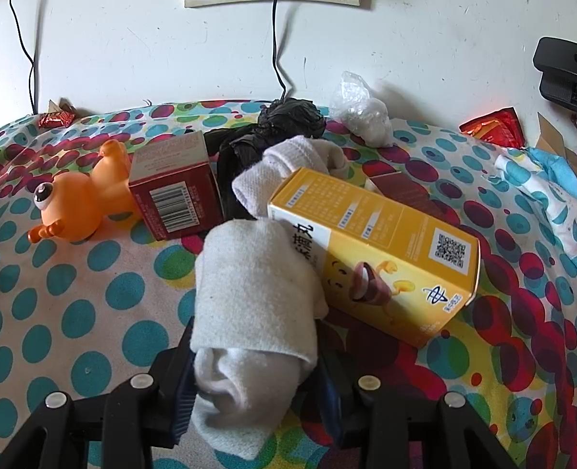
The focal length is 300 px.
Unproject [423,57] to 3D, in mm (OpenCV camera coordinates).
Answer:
(143, -179, 239)

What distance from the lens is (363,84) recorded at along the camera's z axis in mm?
238

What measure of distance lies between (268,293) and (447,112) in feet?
1.00

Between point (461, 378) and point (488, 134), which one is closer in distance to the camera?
point (461, 378)

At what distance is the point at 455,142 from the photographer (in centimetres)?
26.4

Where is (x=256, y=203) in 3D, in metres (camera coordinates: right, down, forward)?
(-0.015, -0.015, 0.138)

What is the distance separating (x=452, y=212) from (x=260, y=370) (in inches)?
7.02

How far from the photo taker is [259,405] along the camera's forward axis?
74mm

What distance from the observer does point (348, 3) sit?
0.21m

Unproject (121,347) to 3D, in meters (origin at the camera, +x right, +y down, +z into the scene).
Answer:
(-0.079, 0.054, 0.119)

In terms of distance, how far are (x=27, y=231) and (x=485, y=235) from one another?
34.8 centimetres

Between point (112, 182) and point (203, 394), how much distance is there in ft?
0.42

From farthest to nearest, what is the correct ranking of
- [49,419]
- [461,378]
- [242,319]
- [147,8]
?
[147,8]
[461,378]
[242,319]
[49,419]

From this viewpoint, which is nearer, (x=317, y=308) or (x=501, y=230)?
(x=317, y=308)

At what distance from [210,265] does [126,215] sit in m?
0.12

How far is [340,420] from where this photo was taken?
0.216ft

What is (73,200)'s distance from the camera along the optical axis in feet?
0.45

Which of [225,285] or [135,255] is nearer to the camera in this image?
[225,285]

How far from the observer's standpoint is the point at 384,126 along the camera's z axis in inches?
8.99

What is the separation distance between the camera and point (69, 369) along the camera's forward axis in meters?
0.11

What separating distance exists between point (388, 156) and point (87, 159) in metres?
0.28

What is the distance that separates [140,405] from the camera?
61 millimetres

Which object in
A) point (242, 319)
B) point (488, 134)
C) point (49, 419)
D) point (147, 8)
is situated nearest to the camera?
point (49, 419)
